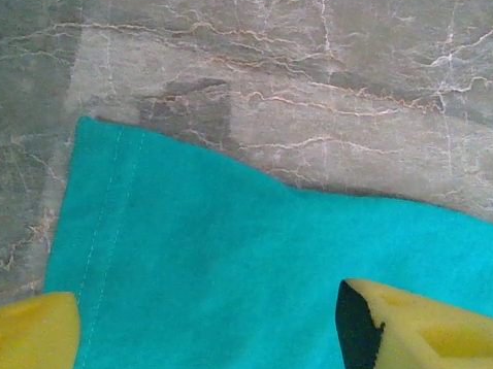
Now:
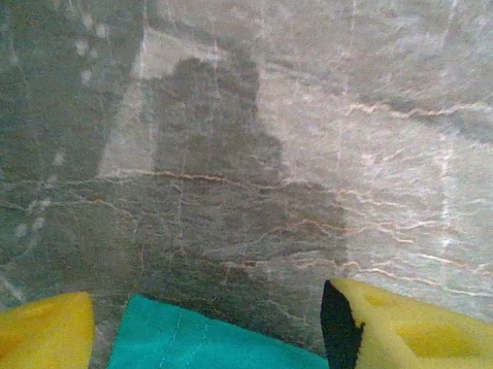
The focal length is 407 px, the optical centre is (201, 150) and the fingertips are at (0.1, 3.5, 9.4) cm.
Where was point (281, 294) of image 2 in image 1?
[199, 123]
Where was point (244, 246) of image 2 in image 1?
[165, 83]
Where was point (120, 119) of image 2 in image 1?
out of view
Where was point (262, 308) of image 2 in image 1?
[185, 136]
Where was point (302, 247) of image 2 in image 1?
[213, 81]
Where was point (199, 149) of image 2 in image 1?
[120, 3]
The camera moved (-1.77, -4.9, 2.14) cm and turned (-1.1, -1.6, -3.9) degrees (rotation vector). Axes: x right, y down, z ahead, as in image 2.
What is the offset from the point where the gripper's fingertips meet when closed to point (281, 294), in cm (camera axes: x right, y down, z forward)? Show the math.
Match in image 1: (199, 123)
Lens distortion: small
With the camera's turn undone = (199, 123) rotated by (1.1, 1.6, 3.9) degrees = (212, 115)
Shift in y = 115 - 294 = -179 px
Pixels from centre = 115 - 150 = -35 px
Depth = (focal length * move down - pixels from centre * move ahead) / shift = (407 * (-4.9) - (-35) * 2.14) / (-179) = (-1994.3 - (-74.9)) / (-179) = -1919.4 / (-179) = 10.7 cm
Right of the camera = (x - centre x) * depth / focal length = (281 - 201) * 10.7 / 407 = 2.1 cm
Down from the camera = (y - centre y) * depth / focal length = (294 - 150) * 10.7 / 407 = 3.8 cm
Offset = (right, down, depth) - fingertips = (2.1, 3.8, 10.7) - (0.1, 3.5, 9.4) = (2.0, 0.3, 1.3) cm
Between the fingers? maybe
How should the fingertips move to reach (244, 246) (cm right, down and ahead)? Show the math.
Match in image 1: (165, 83)
Lens distortion: small
With the camera's turn undone = (165, 83) rotated by (1.1, 1.6, 3.9) degrees = (181, 73)
Shift in y = 73 - 246 = -173 px
Pixels from centre = 73 - 150 = -77 px
Depth = (focal length * move down - pixels from centre * move ahead) / shift = (407 * (-4.9) - (-77) * 2.14) / (-173) = (-1994.3 - (-164.78)) / (-173) = -1829.52 / (-173) = 10.6 cm
Right of the camera = (x - centre x) * depth / focal length = (244 - 201) * 10.6 / 407 = 1.1 cm
Down from the camera = (y - centre y) * depth / focal length = (246 - 150) * 10.6 / 407 = 2.5 cm
Offset = (right, down, depth) - fingertips = (1.1, 2.5, 10.6) - (0.1, 3.5, 9.4) = (1.0, -1.0, 1.2) cm
Between the fingers? maybe
